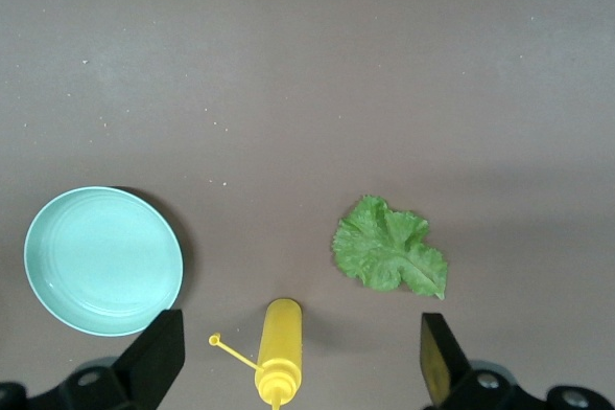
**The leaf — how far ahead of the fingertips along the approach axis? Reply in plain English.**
35.1 centimeters forward.

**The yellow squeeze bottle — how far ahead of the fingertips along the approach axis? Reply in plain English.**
22.4 centimeters forward.

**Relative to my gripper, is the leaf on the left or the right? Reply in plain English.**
Easy: right.

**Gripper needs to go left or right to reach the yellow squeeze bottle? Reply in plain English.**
Going by the photo, left.

